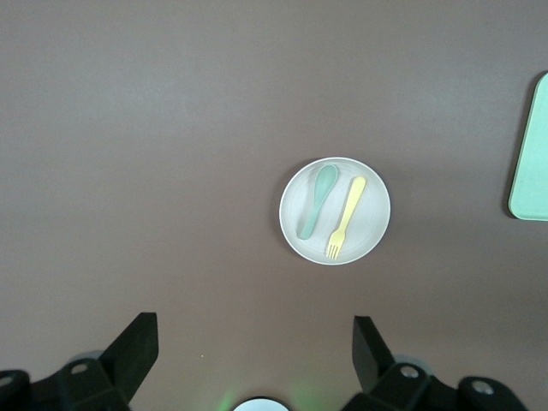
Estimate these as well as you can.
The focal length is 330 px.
the fork at (337, 237) to the plate at (368, 224) straight line: 62 mm
the plate at (368, 224) - width: 201 mm
